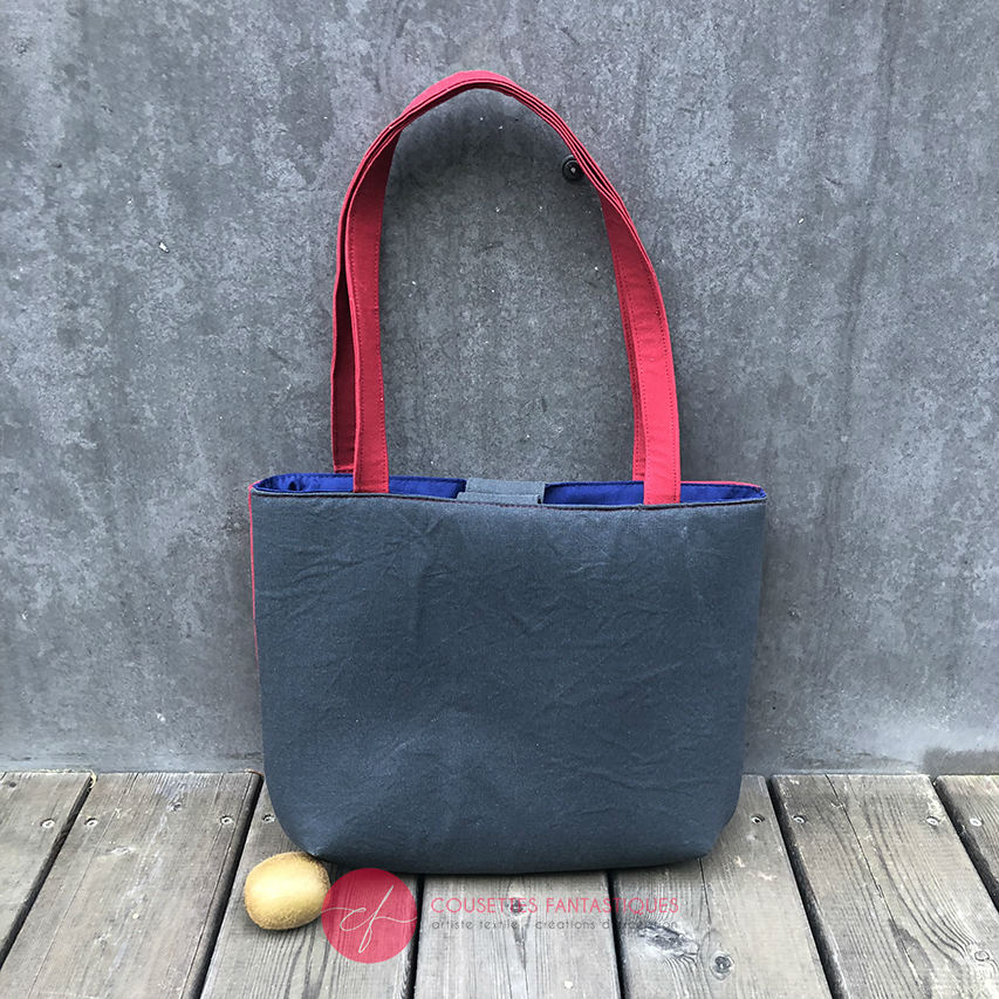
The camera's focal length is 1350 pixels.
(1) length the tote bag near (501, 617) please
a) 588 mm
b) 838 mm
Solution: a
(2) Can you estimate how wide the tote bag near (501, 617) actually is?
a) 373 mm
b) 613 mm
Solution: a
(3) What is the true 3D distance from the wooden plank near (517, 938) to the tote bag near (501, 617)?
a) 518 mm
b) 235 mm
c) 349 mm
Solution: b
